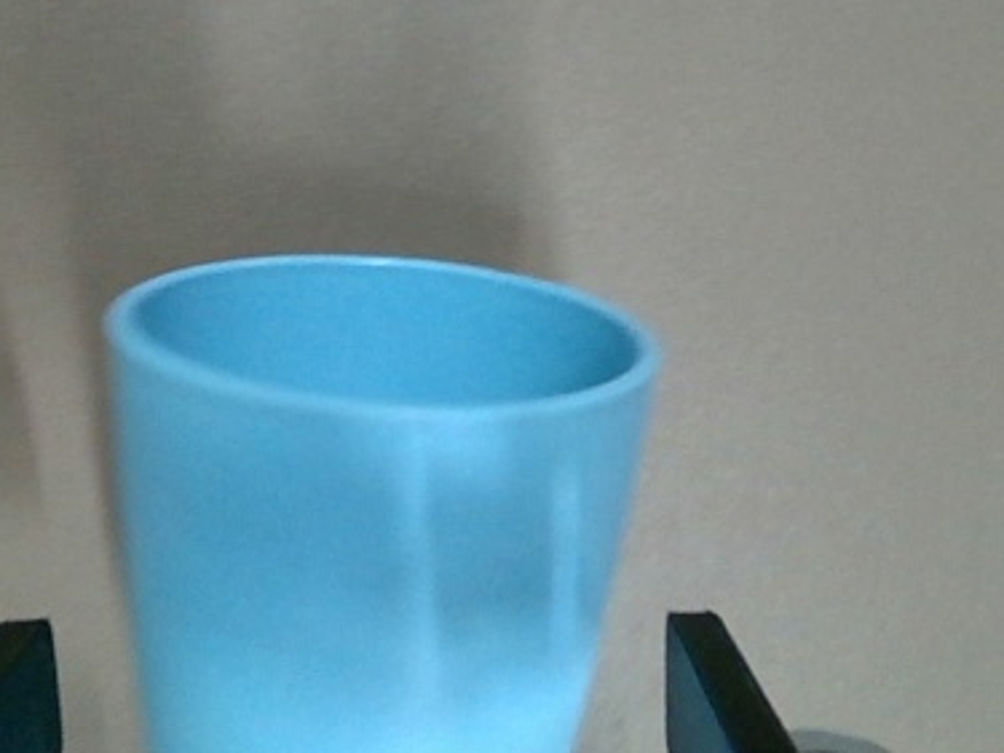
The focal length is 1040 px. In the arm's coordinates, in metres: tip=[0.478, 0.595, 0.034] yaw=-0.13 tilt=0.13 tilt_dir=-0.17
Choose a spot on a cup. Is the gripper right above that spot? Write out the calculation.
Cup: pixel (381, 454)
Going straight down, the gripper lands at: (364, 636)
Offset right in the image ≈ 0.001 m
Offset up in the image ≈ 0.038 m
Image right, in the arm's axes = (cos(yaw), sin(yaw)) = (cos(-0.13), sin(-0.13)) = (0.992, -0.130)
Image up, in the arm's axes = (-sin(yaw), cos(yaw)) = (0.130, 0.992)
Move = offset right · image right + offset up · image up = 0.001 · (0.992, -0.130) + 0.038 · (0.130, 0.992) = (0.006, 0.038) m
Target = tip + move = (0.478, 0.595) + (0.006, 0.038) = (0.484, 0.633) m
Distance to move = √(0.006² + 0.038²) = 0.038 m
Lined up (within 0.02 m)? 0.038 ≥ 0.02, so no
